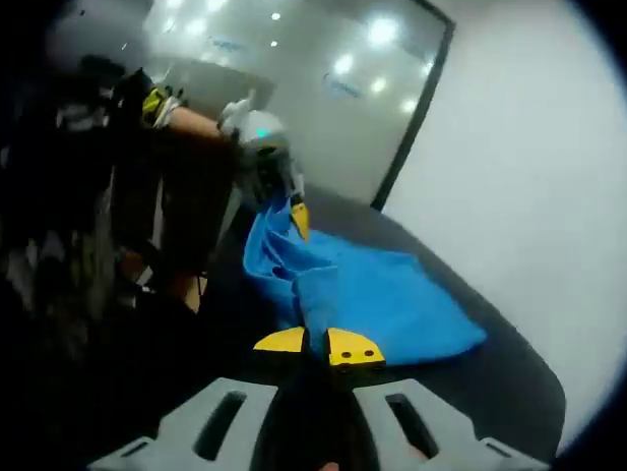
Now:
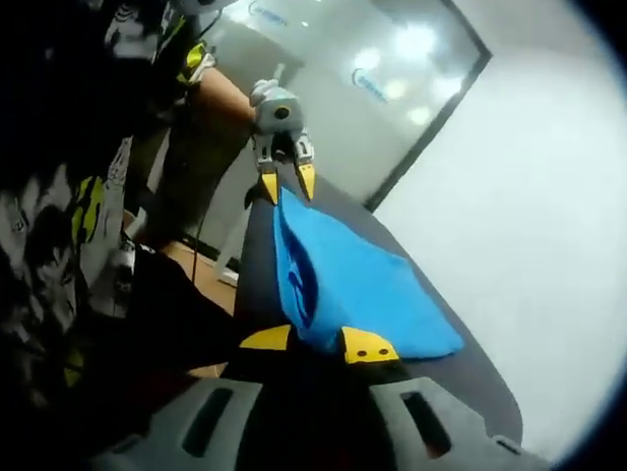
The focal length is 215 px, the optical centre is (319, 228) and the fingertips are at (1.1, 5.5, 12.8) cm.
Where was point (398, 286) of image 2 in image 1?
[404, 284]
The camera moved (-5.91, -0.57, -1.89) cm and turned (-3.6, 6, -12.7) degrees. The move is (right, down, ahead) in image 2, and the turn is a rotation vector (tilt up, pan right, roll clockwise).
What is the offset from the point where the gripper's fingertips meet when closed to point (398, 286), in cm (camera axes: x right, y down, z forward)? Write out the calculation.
In image 1: (404, 284)
Lens distortion: too large to triangulate
Depth ≈ 30.6 cm
Right of the camera ≈ 12.2 cm
Down from the camera ≈ 8.9 cm
Offset = (right, down, depth) − fingertips = (12.2, 8.9, 30.6) − (1.1, 5.5, 12.8) = (11.1, 3.4, 17.8) cm
Would closing now pinch that exact spot? no
